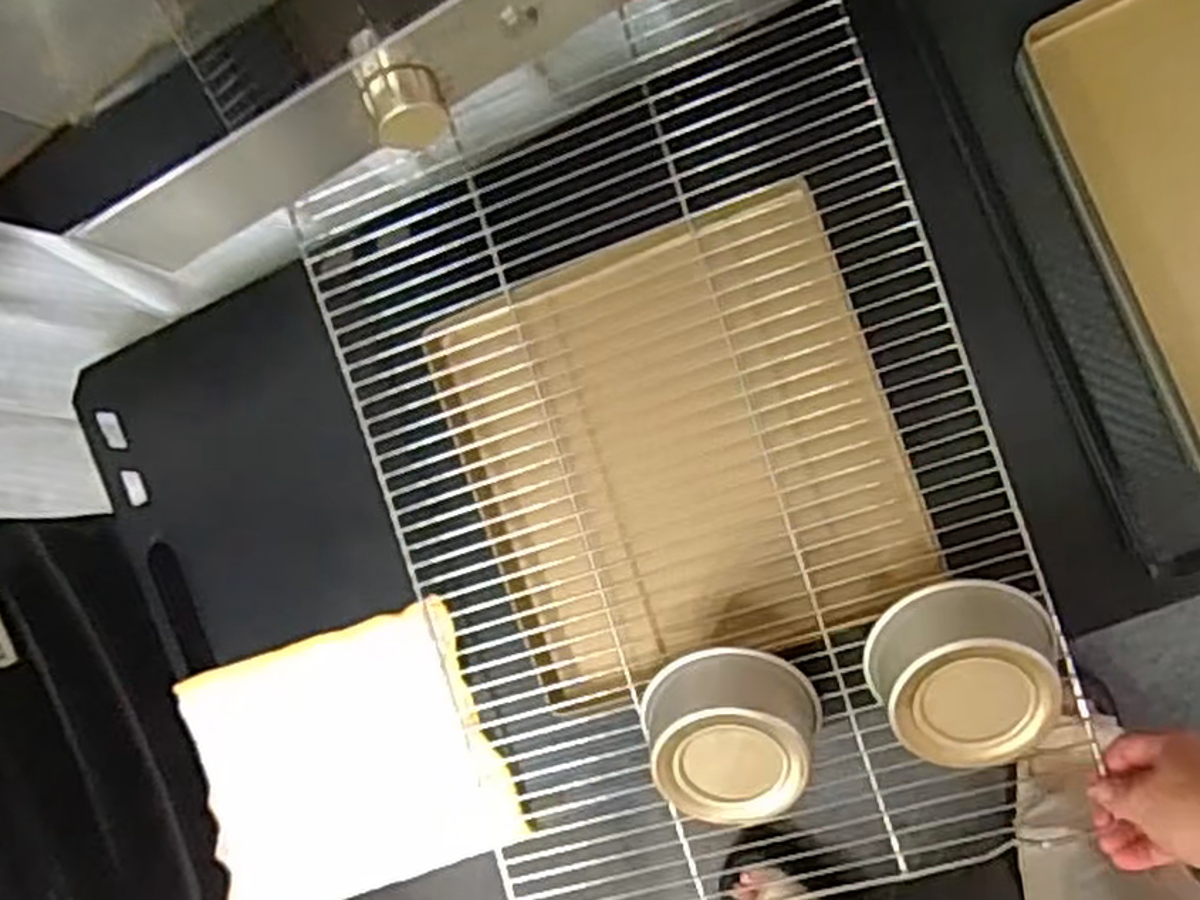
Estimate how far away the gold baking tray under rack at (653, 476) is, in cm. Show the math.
Opposite edges: (625, 239), (777, 648)
Physical span: about 28.8 cm
Span in pixels = sqrt((777 - 625)^2 + (648 - 239)^2) = 436 px
Focal length: about 990 px
Distance from the camera = focal length * physical span / span in pixels = 990 * 28.8 / 436 = 65.4 cm
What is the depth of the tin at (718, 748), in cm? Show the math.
Opposite edges: (640, 720), (821, 720)
Physical span: about 10.8 cm
Span in pixels = 821 - 640 = 181 px
Distance from the camera = focal length * physical span / span in pixels = 990 * 10.8 / 181 = 59.1 cm
